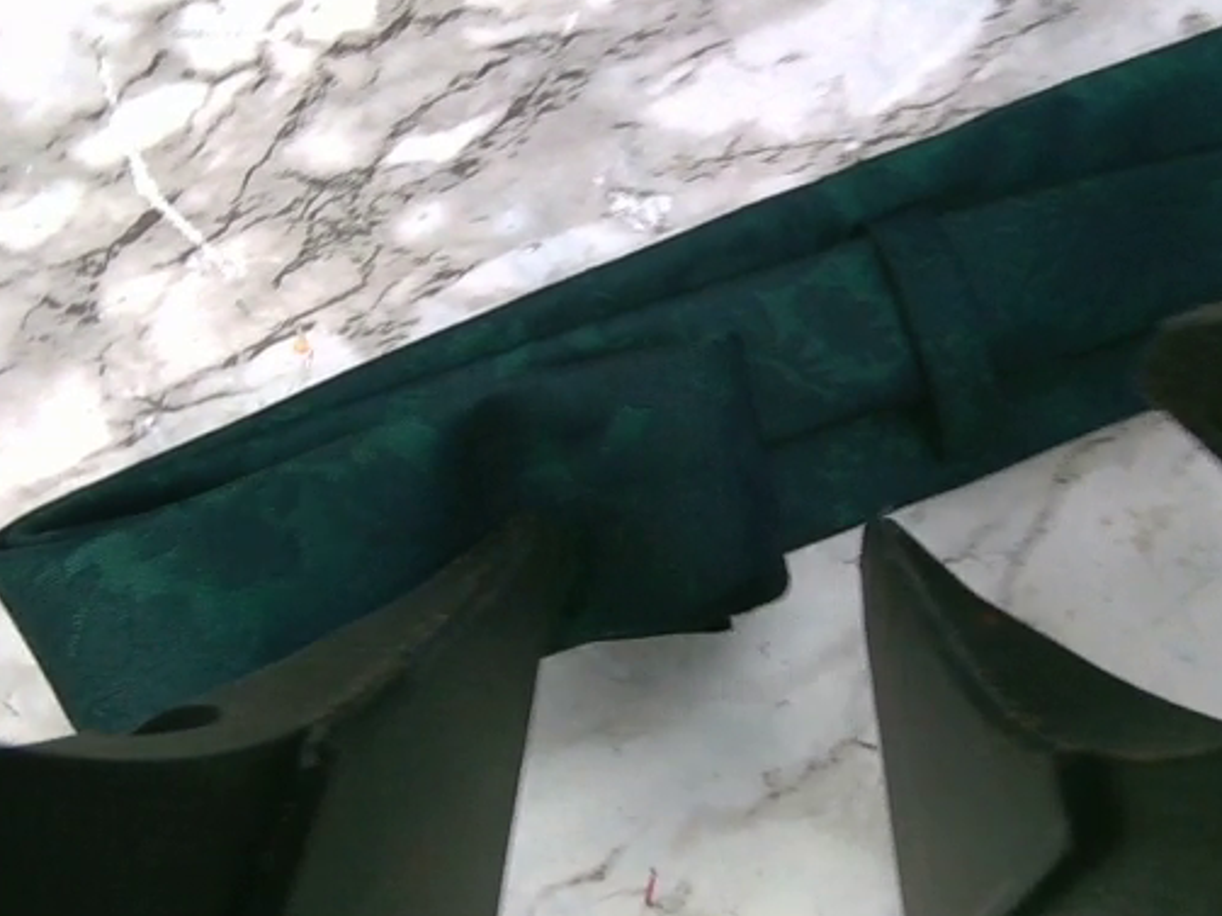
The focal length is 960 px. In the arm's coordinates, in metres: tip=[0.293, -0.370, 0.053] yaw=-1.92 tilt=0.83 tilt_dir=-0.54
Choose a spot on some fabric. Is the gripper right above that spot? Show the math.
Fabric: pixel (926, 317)
Going straight down, the gripper lands at: (705, 539)
Error right in the picture ≈ 0.043 m
Error up in the picture ≈ 0.036 m
Picture right, in the arm's axes = (cos(yaw), sin(yaw)) = (cos(-1.92), sin(-1.92)) = (-0.342, -0.940)
Picture up, in the arm's axes = (-sin(yaw), cos(yaw)) = (0.940, -0.342)
Move = error right × picture right + error up × picture up = 0.043 × (-0.342, -0.940) + 0.036 × (0.940, -0.342) = (0.019, -0.053) m
New position = tip + move = (0.293, -0.370) + (0.019, -0.053) = (0.312, -0.423) m
Distance to move = √(0.019² + (-0.053)²) = 0.056 m
Lined up (within 0.02 m)? 0.056 ≥ 0.02, so no
